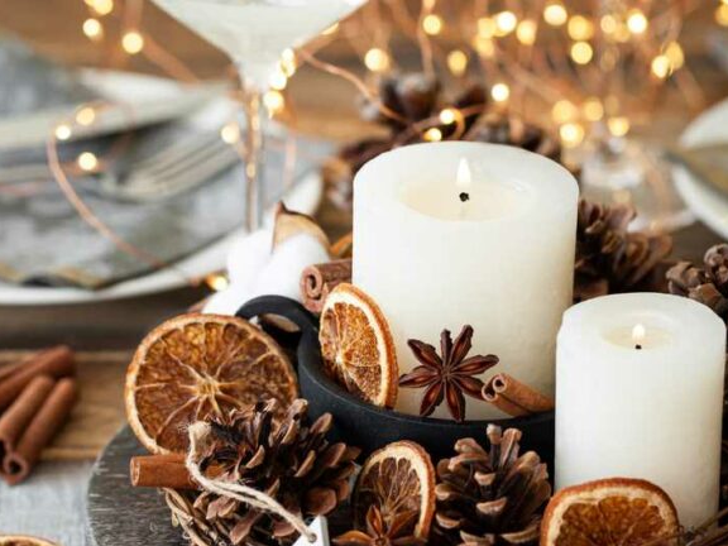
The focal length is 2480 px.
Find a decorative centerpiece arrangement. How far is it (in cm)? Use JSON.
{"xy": [479, 465], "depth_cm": 77.9}
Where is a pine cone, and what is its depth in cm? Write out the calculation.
Pixel: (420, 118)
Edge pixels: (326, 162), (546, 130)
Size in the image = sqrt((546 - 326)**2 + (162 - 130)**2) = 222 px
True size ~ 8.6 cm
Depth = focal length * true size / size in the image = 2480 * 8.6 / 222 = 96.1 cm
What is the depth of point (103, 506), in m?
0.85
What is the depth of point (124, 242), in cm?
103.3
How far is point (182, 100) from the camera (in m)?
1.14
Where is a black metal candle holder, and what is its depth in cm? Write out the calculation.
Pixel: (373, 417)
Edge pixels: (236, 314), (551, 461)
Size in the image = sqrt((551 - 236)**2 + (461 - 314)**2) = 348 px
True size ~ 11.3 cm
Depth = focal length * true size / size in the image = 2480 * 11.3 / 348 = 80.5 cm
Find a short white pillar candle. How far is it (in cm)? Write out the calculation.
Pixel: (467, 253)
Edge pixels: (402, 149), (551, 389)
Size in the image = sqrt((551 - 402)**2 + (389 - 149)**2) = 282 px
True size ~ 9.2 cm
Depth = focal length * true size / size in the image = 2480 * 9.2 / 282 = 80.9 cm
